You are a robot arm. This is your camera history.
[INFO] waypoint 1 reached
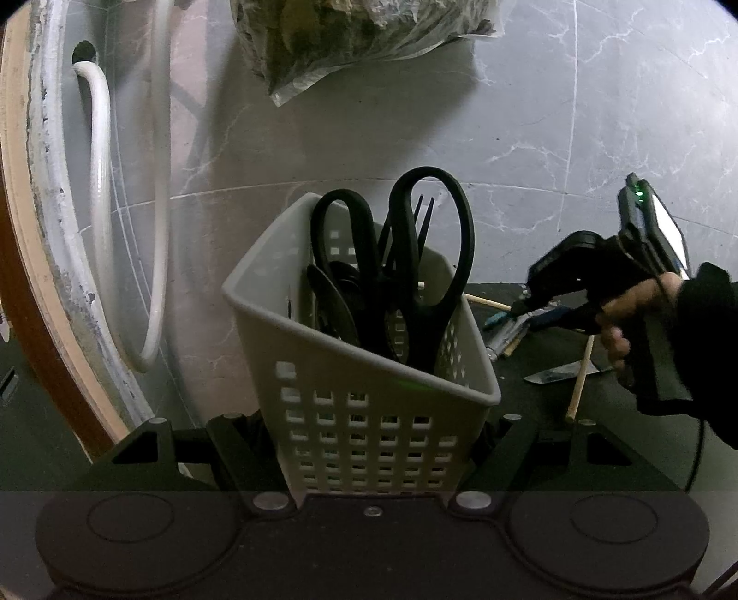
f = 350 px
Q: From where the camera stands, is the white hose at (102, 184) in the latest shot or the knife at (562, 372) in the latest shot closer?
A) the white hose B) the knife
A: A
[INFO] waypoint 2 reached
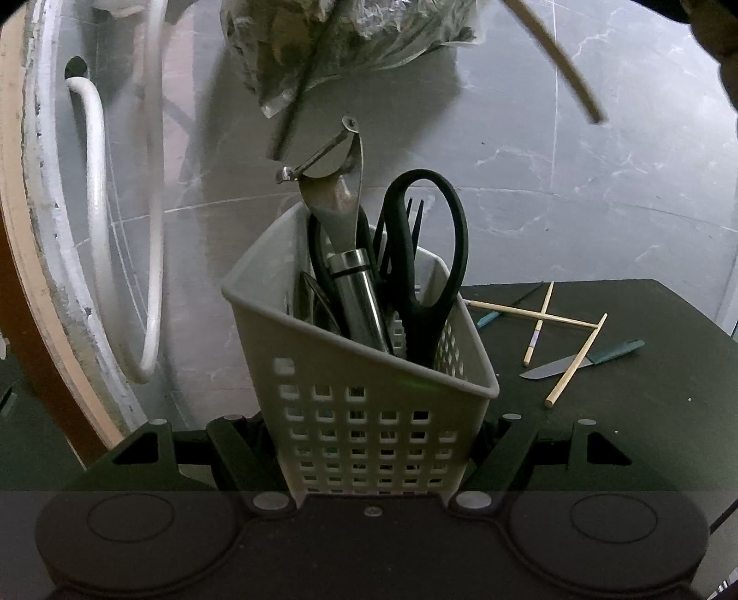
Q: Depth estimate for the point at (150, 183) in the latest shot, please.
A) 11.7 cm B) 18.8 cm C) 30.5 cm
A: C
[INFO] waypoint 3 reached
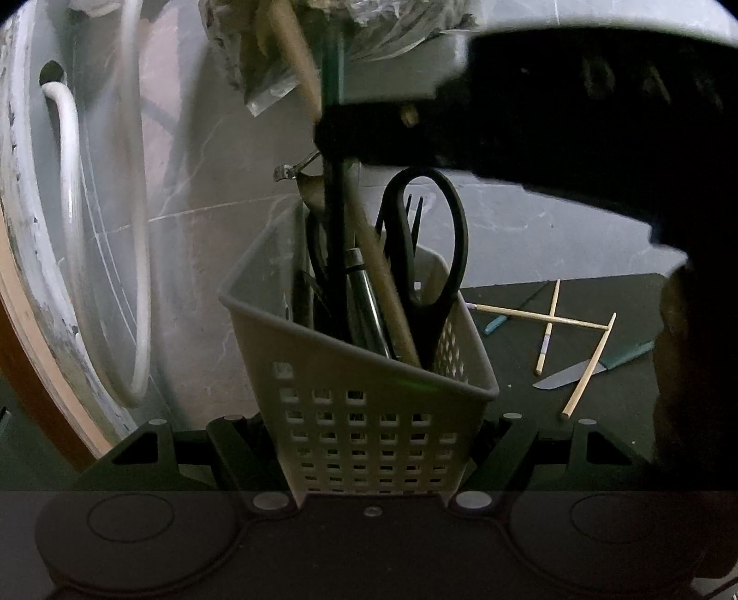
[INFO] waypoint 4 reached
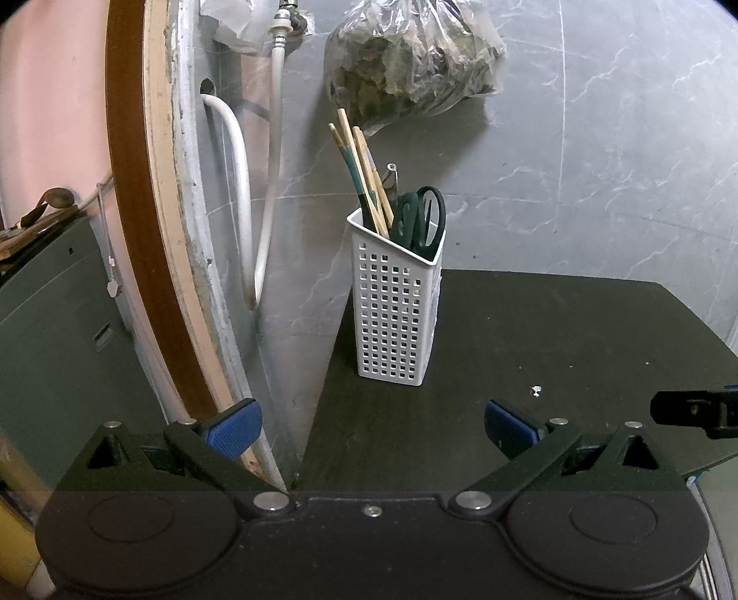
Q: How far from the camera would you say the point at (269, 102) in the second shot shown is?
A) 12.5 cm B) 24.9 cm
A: B
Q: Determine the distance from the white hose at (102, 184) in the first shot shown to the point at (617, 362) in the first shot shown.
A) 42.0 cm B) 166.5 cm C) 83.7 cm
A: A
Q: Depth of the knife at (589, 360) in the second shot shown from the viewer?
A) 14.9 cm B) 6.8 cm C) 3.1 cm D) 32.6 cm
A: D
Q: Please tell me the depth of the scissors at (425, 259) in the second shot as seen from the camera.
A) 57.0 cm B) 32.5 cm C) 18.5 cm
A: C
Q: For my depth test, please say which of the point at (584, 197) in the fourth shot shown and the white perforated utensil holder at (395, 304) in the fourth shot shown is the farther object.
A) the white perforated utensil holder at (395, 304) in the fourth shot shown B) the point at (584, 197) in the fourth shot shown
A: B
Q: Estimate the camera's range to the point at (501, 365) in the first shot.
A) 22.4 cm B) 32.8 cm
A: B
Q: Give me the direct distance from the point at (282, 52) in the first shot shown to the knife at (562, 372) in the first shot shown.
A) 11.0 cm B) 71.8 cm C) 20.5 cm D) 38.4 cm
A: D
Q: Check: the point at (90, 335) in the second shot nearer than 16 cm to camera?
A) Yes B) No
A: B
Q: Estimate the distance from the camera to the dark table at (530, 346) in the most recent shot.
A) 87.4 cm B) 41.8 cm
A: B
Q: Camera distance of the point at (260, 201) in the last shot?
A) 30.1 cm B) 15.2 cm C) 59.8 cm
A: C
